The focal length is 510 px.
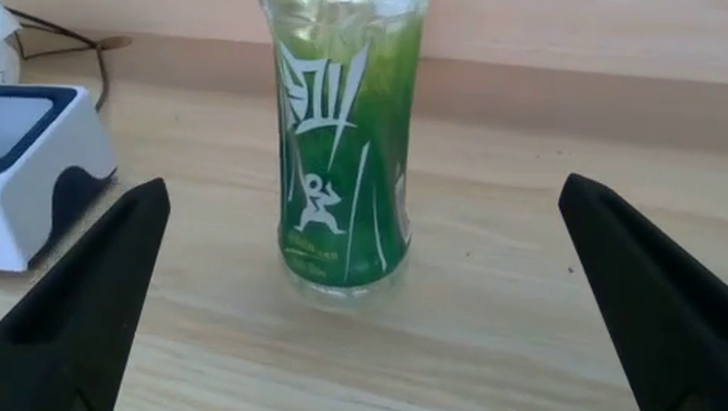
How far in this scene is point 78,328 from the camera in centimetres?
7.6

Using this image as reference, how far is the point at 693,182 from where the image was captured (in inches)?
14.36

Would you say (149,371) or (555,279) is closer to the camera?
(149,371)

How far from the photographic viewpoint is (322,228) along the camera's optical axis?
23.8 centimetres

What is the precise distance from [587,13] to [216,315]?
1.380ft

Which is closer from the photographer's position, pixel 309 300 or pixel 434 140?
pixel 309 300

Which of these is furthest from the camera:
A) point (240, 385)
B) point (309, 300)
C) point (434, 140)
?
point (434, 140)

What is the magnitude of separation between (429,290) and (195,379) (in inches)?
5.05

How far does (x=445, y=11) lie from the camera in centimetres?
50.1

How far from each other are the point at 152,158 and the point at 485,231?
254 millimetres

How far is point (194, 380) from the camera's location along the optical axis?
23.3 cm

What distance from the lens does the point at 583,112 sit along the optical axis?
1.450ft

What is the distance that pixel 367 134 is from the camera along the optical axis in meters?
0.21

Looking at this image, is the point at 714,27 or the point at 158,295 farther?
the point at 714,27

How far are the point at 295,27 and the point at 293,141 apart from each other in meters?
0.05

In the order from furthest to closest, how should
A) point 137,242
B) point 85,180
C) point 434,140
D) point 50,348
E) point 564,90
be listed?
point 564,90 → point 434,140 → point 85,180 → point 137,242 → point 50,348

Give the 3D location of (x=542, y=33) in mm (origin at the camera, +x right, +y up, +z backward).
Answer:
(168, 162, -494)

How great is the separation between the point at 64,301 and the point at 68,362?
0.01m

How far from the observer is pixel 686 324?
82mm

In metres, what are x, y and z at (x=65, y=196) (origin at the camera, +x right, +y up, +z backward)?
(-0.186, 0.006, -0.308)

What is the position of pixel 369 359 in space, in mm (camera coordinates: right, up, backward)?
(2, -74, -244)

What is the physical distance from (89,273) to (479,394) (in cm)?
19.0

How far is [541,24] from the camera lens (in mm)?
490
